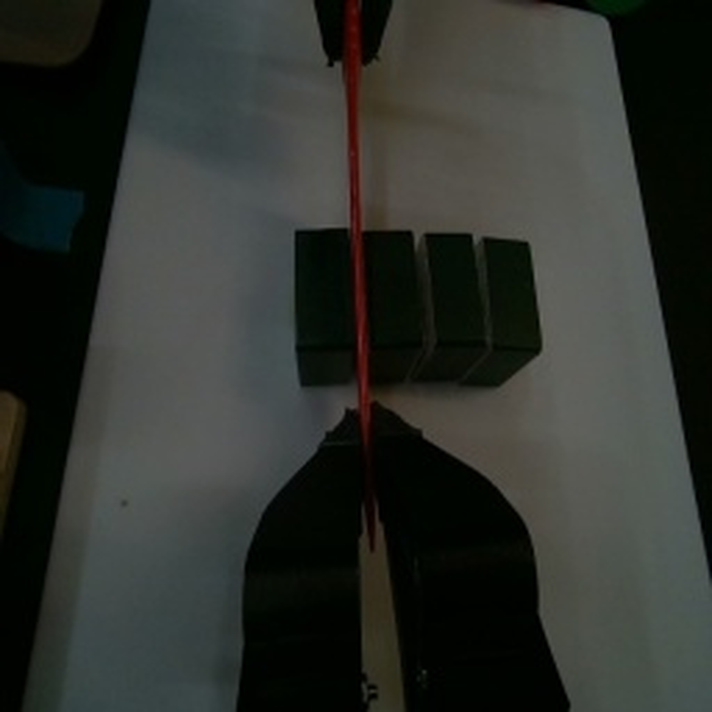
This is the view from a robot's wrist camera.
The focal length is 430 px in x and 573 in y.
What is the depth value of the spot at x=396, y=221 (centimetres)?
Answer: 19.4 cm
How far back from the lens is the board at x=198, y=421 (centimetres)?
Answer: 15.9 cm
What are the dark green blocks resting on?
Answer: A white board
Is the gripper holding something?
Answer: Yes, it is.
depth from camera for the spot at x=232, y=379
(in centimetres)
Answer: 16.5 cm
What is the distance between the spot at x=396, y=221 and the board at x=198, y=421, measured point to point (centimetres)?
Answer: 10.6 cm
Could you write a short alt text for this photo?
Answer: A black gripper holds a thin red object above a row of dark green blocks on a white board.
